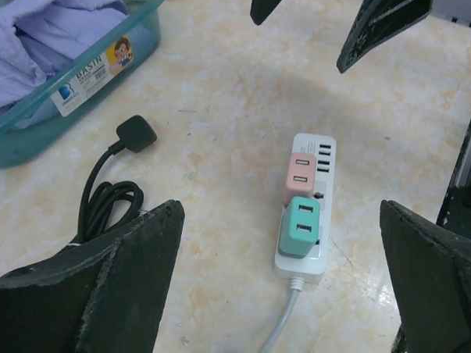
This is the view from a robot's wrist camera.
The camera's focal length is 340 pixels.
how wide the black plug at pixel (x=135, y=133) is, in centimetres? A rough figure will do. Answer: 4 cm.
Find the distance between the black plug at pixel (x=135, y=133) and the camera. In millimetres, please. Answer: 381 mm.
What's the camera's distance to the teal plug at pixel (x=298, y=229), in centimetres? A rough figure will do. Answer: 28 cm.
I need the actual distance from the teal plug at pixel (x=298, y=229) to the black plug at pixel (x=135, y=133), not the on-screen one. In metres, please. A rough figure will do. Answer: 0.22 m.
